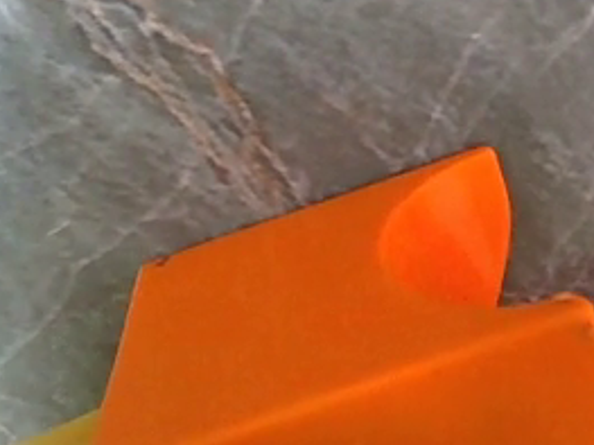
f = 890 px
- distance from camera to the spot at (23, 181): 0.089 meters.
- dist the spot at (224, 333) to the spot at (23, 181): 0.027 meters.
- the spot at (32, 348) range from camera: 0.097 meters.
